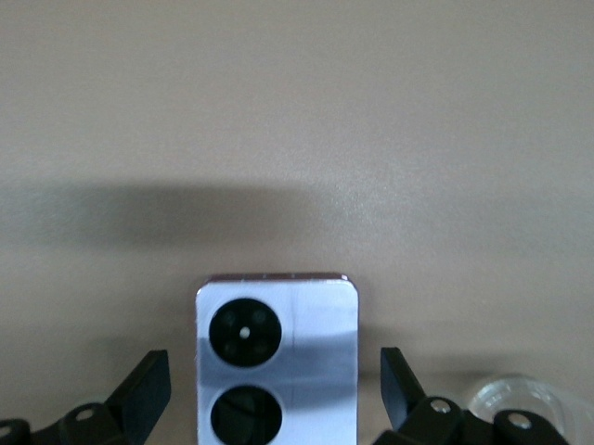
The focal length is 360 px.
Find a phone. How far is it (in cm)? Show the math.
Position in the image: (277, 342)
Edges: (197, 359), (356, 359)
Apparent size = 356 - 197 = 159 px
Physical size ≈ 7.3 cm
Distance = focal length · physical size / apparent size = 360 · 7.3 / 159 = 16.5 cm
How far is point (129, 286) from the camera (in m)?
0.17
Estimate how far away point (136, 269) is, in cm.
17.1
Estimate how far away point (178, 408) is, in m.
0.17
